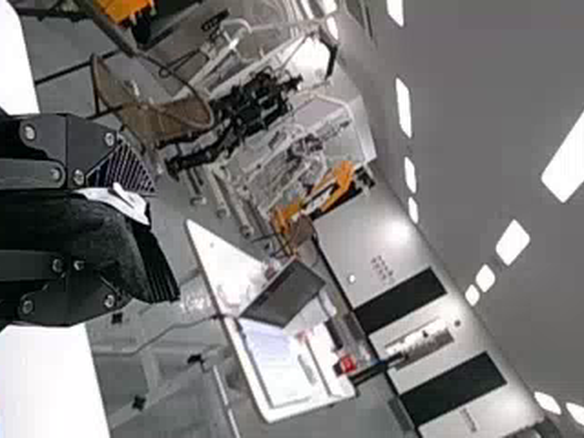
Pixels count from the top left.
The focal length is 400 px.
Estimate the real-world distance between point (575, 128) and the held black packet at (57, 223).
315.7 centimetres
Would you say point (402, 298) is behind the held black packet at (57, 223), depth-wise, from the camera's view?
yes
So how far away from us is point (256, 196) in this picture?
559.3 centimetres
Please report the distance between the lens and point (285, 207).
666.2 centimetres
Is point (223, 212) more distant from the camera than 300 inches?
no
